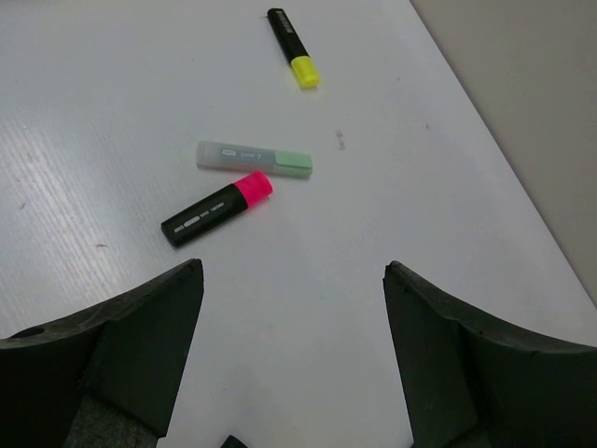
> Let me know the depth of the yellow-capped marker located at <293, 47>.
(a) 34.4 inches
(b) 70.9 inches
(c) 16.7 inches
(c) 16.7 inches
> Let me know the depth of the pink-capped black marker located at <215, 210>.
(a) 12.3 inches
(b) 6.4 inches
(c) 3.4 inches
(a) 12.3 inches
> Let me know the depth of the pale green marker located at <254, 160>.
(a) 7.1 inches
(b) 26.8 inches
(c) 13.7 inches
(d) 3.6 inches
(c) 13.7 inches
> Judging by the image, how wide do you think the pale green marker located at <254, 160> is?
0.9 inches.
> What's the physical length of the pale green marker located at <254, 160>?
(a) 8.8 inches
(b) 4.5 inches
(c) 2.3 inches
(b) 4.5 inches
> Give the 3D distance separating the pink-capped black marker located at <215, 210> and the pale green marker located at <254, 160>.
(a) 1.3 inches
(b) 2.6 inches
(c) 0.9 inches
(d) 1.9 inches
(b) 2.6 inches
